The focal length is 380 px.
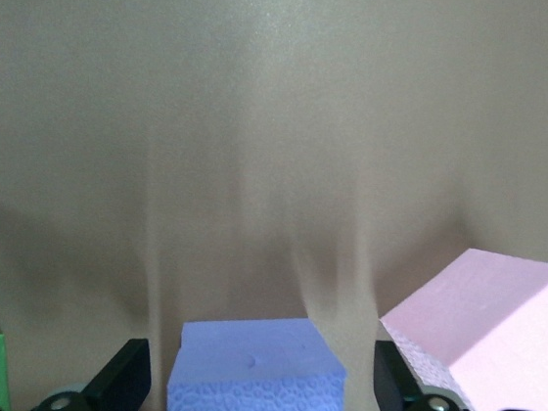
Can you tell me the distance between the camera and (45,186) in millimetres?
167

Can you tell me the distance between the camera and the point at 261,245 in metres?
0.180

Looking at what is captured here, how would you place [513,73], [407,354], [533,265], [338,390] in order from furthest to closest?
[513,73] > [407,354] > [533,265] > [338,390]

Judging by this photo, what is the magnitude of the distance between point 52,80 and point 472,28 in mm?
203

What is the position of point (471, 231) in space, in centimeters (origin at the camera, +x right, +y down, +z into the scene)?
(10.4, 1.4, 19.6)

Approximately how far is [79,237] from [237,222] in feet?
0.228

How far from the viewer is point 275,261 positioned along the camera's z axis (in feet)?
0.595

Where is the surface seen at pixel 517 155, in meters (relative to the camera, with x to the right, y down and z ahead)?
(0.130, -0.027, 0.198)

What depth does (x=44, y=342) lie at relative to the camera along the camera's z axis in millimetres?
168

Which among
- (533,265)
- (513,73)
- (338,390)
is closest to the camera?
(338,390)

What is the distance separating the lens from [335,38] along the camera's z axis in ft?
0.603

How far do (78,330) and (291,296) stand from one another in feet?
0.319

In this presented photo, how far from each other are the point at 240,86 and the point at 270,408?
0.134m

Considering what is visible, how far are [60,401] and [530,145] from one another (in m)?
0.236

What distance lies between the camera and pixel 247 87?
0.178 metres

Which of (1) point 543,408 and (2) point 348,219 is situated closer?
(1) point 543,408

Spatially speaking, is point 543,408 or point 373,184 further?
point 373,184

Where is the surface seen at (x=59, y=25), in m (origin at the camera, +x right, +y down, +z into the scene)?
(-0.092, -0.077, 0.167)

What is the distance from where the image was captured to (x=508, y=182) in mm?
198

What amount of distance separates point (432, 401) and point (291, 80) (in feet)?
0.470

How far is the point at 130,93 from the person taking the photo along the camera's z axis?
0.562 feet

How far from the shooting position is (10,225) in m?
0.165

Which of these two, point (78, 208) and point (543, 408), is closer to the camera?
point (543, 408)
